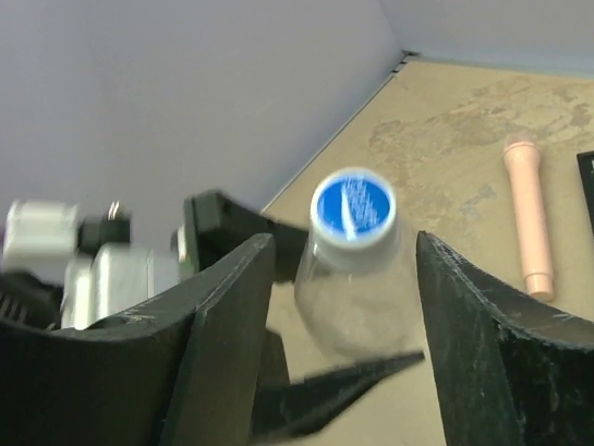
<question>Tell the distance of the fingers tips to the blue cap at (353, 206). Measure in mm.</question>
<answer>Distance is 15 mm.</answer>
